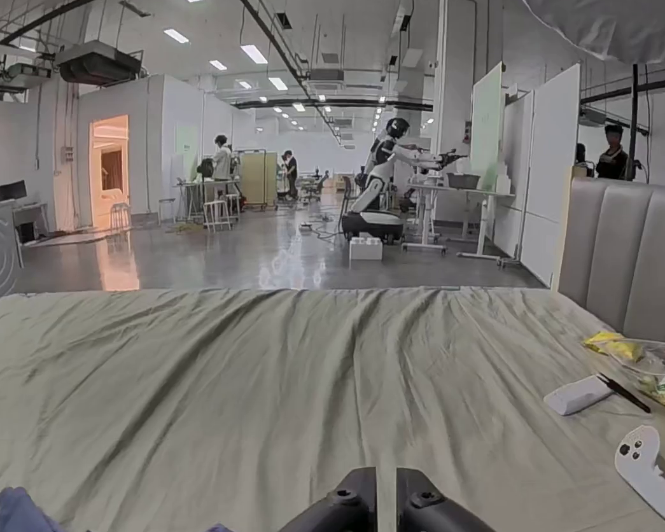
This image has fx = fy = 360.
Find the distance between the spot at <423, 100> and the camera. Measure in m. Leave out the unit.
6.81
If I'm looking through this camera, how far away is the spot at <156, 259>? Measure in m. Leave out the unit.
4.07
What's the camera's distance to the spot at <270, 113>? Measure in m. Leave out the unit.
7.09
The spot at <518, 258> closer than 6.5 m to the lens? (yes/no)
Yes
